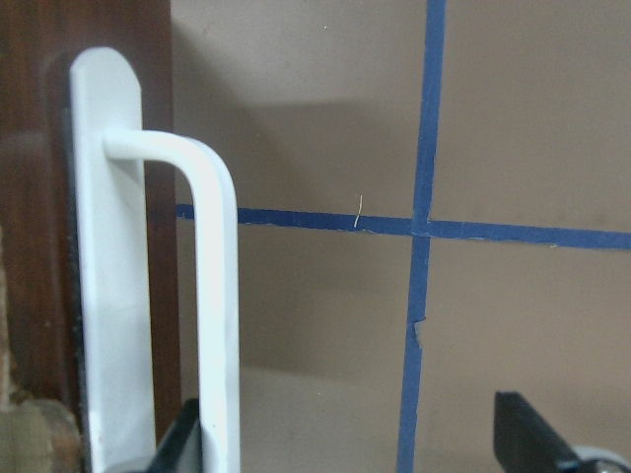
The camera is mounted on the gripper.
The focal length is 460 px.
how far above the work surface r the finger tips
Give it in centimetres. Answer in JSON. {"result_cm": 11.4}
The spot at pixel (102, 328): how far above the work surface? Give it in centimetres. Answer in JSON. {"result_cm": 15.4}
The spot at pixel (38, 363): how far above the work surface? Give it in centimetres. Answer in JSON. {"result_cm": 16.3}
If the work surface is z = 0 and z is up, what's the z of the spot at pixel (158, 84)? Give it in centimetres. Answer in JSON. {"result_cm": 11.4}
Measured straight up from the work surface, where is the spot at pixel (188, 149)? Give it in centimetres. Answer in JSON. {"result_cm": 14.8}
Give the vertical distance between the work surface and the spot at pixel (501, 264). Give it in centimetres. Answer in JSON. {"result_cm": 0.0}
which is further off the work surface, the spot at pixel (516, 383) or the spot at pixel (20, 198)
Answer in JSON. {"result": "spot at pixel (20, 198)"}
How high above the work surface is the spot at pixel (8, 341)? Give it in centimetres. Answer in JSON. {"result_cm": 16.6}
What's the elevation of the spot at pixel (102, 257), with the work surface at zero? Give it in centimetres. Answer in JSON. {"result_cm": 15.2}
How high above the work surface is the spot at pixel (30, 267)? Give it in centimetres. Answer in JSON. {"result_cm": 16.4}
